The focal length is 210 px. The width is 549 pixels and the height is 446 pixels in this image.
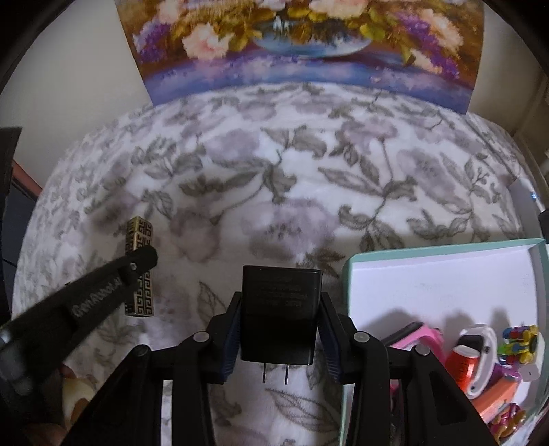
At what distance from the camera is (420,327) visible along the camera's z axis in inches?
4.35

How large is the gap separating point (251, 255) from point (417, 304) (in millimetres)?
138

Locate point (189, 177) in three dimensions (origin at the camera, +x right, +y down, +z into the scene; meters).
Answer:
(-0.096, -0.069, 0.206)

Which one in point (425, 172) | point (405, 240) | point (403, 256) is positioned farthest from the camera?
point (425, 172)

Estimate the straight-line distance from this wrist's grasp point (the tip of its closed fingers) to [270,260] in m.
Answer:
0.040

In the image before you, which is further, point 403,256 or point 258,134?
point 258,134

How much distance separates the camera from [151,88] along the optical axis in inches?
10.61

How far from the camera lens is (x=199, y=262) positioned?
6.67 inches

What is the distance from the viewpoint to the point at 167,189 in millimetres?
206

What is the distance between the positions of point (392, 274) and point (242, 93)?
0.314 m

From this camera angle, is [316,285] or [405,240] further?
[405,240]

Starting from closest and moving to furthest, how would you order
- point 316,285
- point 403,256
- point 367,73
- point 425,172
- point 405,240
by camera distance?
1. point 316,285
2. point 403,256
3. point 405,240
4. point 425,172
5. point 367,73

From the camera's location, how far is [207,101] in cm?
27.0

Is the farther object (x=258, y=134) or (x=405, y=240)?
(x=258, y=134)

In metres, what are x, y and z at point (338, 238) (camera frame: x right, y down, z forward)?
(0.047, -0.002, 0.162)

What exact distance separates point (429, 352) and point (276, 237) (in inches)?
5.28

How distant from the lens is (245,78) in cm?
26.3

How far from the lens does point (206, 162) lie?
0.209 m

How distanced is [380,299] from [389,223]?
0.212ft

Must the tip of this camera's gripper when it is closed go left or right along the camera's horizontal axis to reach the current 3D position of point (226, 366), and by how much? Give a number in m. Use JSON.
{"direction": "left", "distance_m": 0.021}

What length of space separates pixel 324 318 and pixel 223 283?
0.091m

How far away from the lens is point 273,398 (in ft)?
0.405

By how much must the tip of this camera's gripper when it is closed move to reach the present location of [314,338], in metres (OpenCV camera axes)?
(0.017, 0.013, -0.030)

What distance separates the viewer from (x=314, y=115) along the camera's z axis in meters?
0.221

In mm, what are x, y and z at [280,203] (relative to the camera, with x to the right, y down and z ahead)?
(1, -32, 179)

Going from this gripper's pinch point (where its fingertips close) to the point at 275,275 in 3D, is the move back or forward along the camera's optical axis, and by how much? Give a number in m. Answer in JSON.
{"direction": "back", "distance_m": 0.025}

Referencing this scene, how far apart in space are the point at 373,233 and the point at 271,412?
0.531 ft
